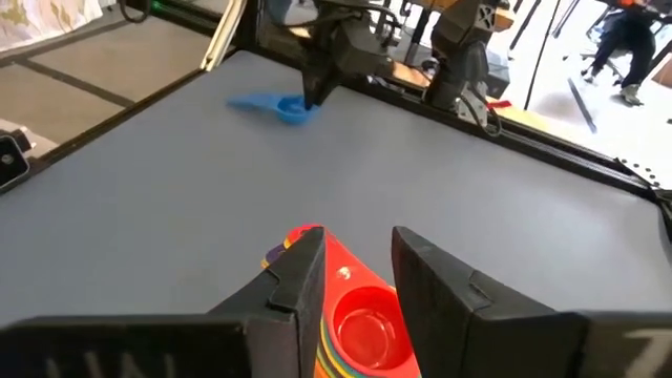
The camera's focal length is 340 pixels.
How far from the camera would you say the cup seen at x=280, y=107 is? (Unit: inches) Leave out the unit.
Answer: 21.0
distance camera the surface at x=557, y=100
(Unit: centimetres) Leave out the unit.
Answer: 287.1
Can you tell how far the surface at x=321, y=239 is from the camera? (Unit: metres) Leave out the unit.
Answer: 0.096
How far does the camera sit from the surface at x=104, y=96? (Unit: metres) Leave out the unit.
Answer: 0.499
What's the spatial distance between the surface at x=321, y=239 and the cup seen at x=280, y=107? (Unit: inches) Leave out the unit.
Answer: 18.4
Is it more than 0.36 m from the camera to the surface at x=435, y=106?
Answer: yep
